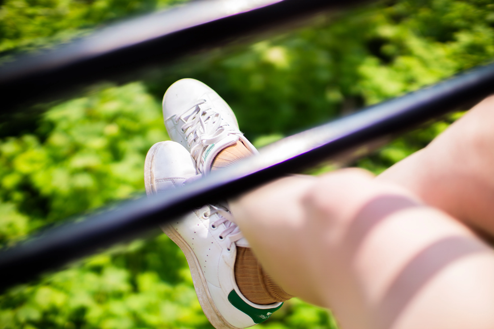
Question: Can you tell me whether the green heel tab at (250, 309) or the white leather upper at (186, 102) is closer to the camera?
[A] the green heel tab
[B] the white leather upper
Answer: [A] the green heel tab

Question: In the actual world, the green heel tab at (250, 309) is how far from the white shoelace at (202, 129)?
[A] 14 cm
[B] 25 cm
Answer: [B] 25 cm

Question: will need to grip the white leather upper at (186, 102), how wide is it
[A] 14 cm
[B] 6 cm
[C] 9 cm
[D] 21 cm
Answer: [C] 9 cm

Question: Where along the depth axis is the white shoelace at (202, 129), counting from the camera?
[A] 30 cm
[B] 63 cm
[C] 7 cm
[D] 14 cm
Answer: [B] 63 cm

